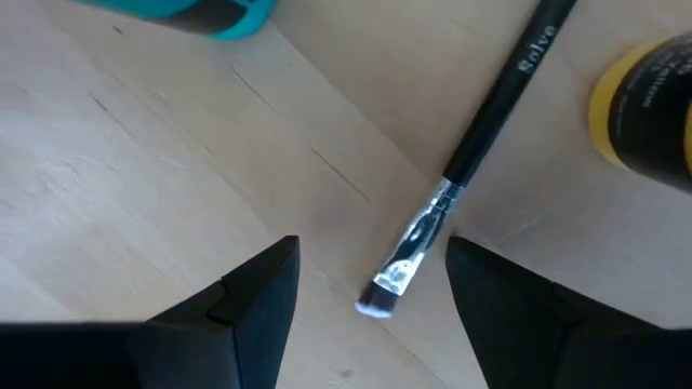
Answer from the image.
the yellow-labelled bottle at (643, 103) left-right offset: 5.0 centimeters right
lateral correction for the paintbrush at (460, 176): right
